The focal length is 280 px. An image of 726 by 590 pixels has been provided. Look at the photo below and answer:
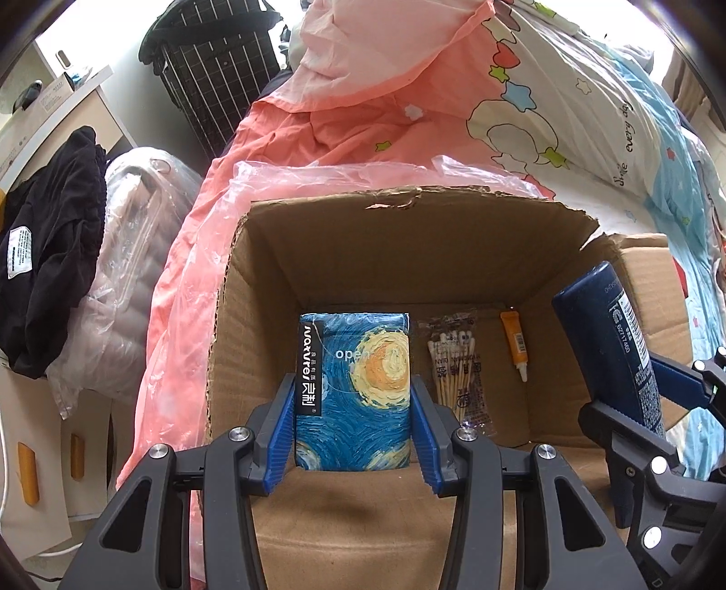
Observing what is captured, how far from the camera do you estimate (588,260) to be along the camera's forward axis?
0.503ft

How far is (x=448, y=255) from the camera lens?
0.188 m

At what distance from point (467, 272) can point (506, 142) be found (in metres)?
0.364

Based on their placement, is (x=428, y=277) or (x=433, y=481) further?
(x=428, y=277)

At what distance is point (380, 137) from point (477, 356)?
0.330 metres

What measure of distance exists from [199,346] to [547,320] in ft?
1.016

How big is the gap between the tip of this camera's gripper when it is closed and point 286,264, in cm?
10.0

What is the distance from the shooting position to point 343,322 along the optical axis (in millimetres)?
108

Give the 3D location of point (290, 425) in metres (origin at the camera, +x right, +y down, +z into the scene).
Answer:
(-0.023, 0.042, 0.095)

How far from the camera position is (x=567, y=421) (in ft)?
0.559

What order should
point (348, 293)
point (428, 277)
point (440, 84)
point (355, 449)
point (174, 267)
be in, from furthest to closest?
point (440, 84) → point (174, 267) → point (348, 293) → point (428, 277) → point (355, 449)

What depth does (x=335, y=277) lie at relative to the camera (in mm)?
212

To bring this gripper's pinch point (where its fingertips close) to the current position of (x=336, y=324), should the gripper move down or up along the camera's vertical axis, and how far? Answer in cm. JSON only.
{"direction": "up", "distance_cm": 2.9}

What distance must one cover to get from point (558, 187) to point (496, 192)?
0.370 metres

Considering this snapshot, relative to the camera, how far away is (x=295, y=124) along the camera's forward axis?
368 millimetres

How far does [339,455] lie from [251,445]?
0.034 metres

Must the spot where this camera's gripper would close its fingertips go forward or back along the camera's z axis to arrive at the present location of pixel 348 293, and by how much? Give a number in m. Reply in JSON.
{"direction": "forward", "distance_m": 0.112}

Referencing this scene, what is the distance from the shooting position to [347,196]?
0.137 meters

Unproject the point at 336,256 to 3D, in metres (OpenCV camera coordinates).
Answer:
(-0.011, -0.036, 0.184)

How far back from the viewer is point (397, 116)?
371 millimetres

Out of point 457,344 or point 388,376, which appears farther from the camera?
point 457,344

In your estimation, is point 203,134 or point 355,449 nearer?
point 355,449

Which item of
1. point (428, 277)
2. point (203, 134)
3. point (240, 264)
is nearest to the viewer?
point (240, 264)

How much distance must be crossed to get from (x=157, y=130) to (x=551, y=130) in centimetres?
84.5

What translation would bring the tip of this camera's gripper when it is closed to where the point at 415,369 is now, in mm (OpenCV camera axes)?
(59, 20, 122)

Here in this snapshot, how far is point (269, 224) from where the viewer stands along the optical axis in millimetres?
147

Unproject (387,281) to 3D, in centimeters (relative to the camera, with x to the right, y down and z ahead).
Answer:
(2.8, -2.4, 22.5)
